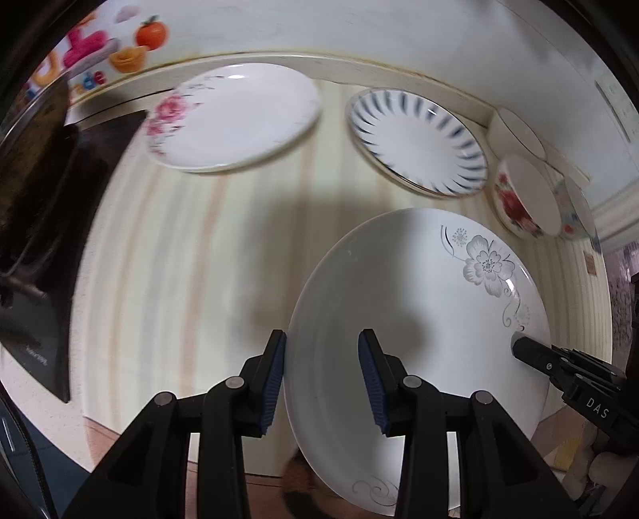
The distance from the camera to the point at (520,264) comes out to 14.9 cm.
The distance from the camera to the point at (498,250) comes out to 15.6 cm.
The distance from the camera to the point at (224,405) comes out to 6.2 cm.
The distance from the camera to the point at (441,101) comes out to 29.7 cm.
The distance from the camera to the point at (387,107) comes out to 28.8 cm.
